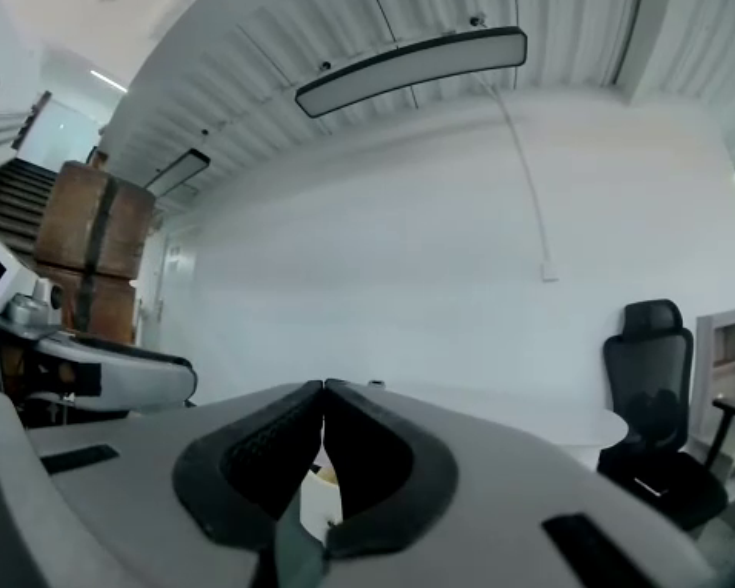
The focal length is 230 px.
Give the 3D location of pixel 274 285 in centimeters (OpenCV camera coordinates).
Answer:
(-76.2, -5.8, 180.9)

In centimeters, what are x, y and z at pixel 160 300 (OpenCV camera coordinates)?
(-310.3, 20.9, 270.4)

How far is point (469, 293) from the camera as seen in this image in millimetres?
1258

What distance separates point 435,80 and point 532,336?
70.66 inches

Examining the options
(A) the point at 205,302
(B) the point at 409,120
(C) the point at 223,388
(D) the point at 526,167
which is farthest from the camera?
(A) the point at 205,302

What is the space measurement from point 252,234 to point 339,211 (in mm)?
980

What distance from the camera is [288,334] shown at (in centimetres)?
168.5

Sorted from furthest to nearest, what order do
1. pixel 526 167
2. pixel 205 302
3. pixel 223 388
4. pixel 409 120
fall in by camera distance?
pixel 205 302 → pixel 223 388 → pixel 409 120 → pixel 526 167

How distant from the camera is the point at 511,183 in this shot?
122.2cm

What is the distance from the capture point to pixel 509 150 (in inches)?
48.66

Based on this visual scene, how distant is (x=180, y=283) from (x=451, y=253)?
3201 mm

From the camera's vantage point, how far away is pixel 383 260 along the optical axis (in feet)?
4.86

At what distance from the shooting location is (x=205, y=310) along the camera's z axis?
2.18 meters

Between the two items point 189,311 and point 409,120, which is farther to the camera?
point 189,311

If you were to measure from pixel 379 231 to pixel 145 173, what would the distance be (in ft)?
10.77

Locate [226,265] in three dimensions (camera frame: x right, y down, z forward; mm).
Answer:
(-1465, -271, 2131)

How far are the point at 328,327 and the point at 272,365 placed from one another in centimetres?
59.3

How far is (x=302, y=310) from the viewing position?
5.472ft

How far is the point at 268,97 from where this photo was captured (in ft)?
4.42

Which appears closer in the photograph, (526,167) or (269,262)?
(526,167)

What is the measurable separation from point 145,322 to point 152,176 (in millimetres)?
2427

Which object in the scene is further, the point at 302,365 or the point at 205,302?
the point at 205,302

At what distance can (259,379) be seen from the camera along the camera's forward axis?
1735mm
